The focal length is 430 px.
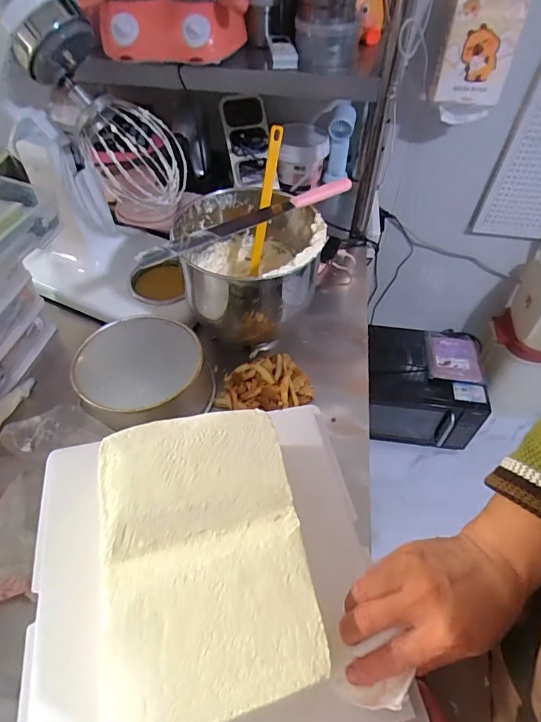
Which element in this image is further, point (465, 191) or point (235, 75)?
point (465, 191)

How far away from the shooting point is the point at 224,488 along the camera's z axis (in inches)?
14.35

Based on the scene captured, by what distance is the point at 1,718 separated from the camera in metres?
0.451

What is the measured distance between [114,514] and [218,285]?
337 millimetres

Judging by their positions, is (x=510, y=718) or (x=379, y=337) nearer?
(x=510, y=718)

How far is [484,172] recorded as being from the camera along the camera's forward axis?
3.520 ft

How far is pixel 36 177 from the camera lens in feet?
2.331

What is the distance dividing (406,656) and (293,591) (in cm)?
9.0

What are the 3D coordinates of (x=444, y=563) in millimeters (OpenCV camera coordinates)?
(132, 153, 328)

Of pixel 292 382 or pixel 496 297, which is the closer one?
pixel 292 382

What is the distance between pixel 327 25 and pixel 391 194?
0.494m

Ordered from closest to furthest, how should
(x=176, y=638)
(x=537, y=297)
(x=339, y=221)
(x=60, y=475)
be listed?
(x=176, y=638) → (x=60, y=475) → (x=339, y=221) → (x=537, y=297)

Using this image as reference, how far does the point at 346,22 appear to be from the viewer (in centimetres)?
70.9

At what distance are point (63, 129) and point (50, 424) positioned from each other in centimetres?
45.7

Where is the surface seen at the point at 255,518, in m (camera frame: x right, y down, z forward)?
(-0.013, 0.130, 0.357)

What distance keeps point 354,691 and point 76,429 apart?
44.3 centimetres

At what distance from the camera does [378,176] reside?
34.52 inches

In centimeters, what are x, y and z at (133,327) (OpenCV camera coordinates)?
(-22.1, -5.3, 70.0)

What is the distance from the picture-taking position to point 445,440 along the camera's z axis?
1345 mm

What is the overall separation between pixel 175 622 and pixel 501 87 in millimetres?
1026

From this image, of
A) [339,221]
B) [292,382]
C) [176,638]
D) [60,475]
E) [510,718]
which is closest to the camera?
[176,638]

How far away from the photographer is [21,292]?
69.0cm

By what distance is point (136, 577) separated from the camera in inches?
12.62
